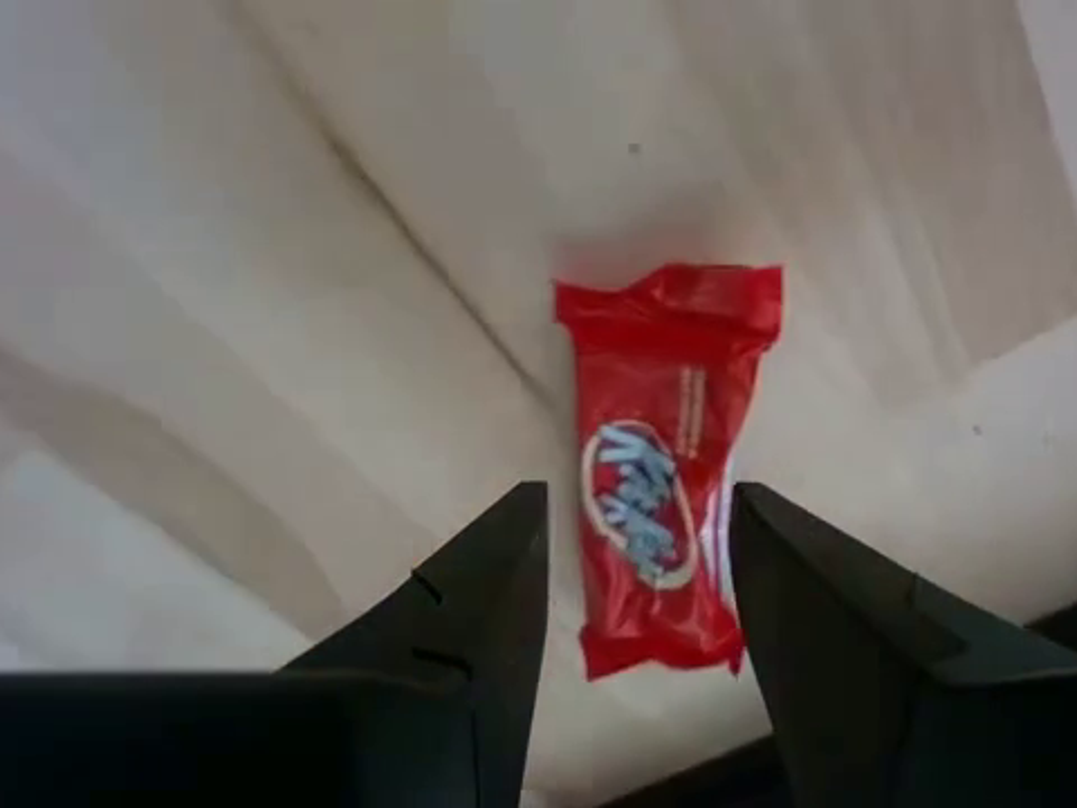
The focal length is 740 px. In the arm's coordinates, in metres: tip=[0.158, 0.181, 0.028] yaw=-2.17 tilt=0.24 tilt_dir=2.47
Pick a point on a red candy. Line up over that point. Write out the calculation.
Red candy: pixel (674, 335)
Where the gripper would land: (654, 435)
Gap right in the image ≈ 0.003 m
Gap up in the image ≈ 0.018 m
Image right, in the arm's axes = (cos(yaw), sin(yaw)) = (cos(-2.17), sin(-2.17)) = (-0.564, -0.826)
Image up, in the arm's axes = (-sin(yaw), cos(yaw)) = (0.826, -0.564)
Move = gap right * image right + gap up * image up = 0.003 * (-0.564, -0.826) + 0.018 * (0.826, -0.564) = (0.013, -0.013) m
New position = tip + move = (0.158, 0.181) + (0.013, -0.013) = (0.171, 0.168) m
Length of the move = sqrt(0.013^2 + (-0.013)^2) = 0.018 m
Already lined up (within 0.02 m)? 0.018 < 0.02, so yes
